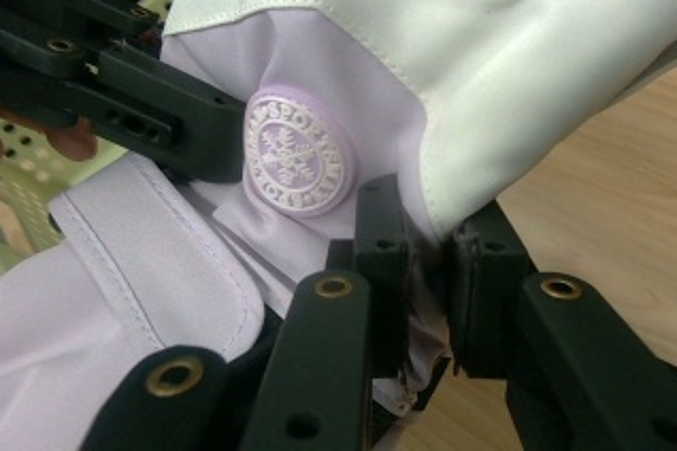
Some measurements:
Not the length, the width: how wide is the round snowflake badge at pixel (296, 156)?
2.2 centimetres
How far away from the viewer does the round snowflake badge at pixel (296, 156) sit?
9.9 centimetres
